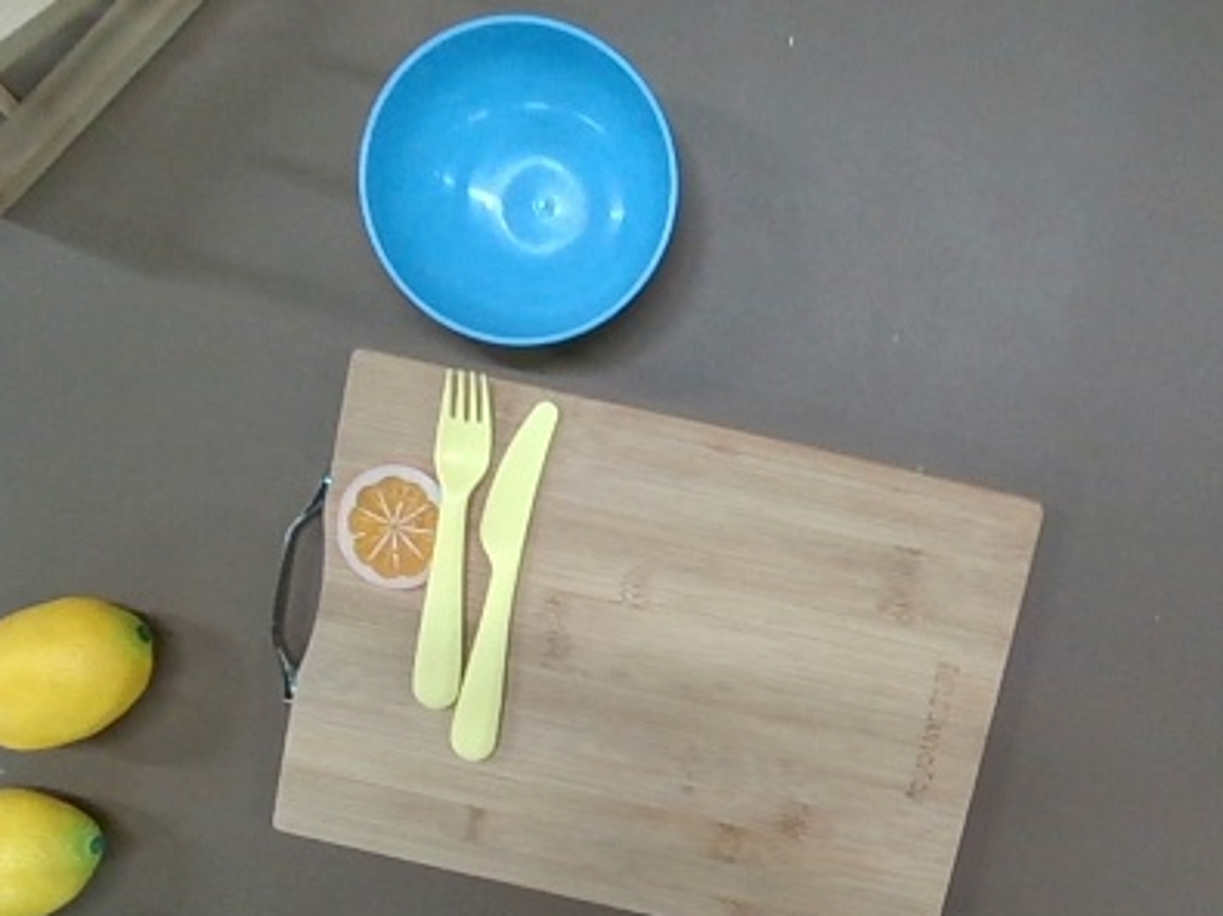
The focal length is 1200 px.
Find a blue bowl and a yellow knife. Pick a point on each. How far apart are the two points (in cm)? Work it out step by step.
Blue bowl: at (515, 143), depth ≈ 53.2 cm
Yellow knife: at (509, 505), depth ≈ 55.4 cm
Difference across the image ≈ 16.0 cm
Depth difference = 55.4 − 53.2 = 2.2 cm
Total distance = √(difference across the image² + depth difference²) = √(16.0² + 2.2²) = 16.2 cm
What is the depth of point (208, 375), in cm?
56.2
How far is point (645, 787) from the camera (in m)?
0.576
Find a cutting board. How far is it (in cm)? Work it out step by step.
Location: (763, 629)
Opposite edges: (319, 587), (983, 740)
Span in the image = √((983 − 319)² + (740 − 587)²) = 681 px
Physical span ≈ 32.2 cm
Distance = focal length × physical span ÷ span in the image = 1200 × 32.2 ÷ 681 = 56.7 cm
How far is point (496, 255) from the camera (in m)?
0.540
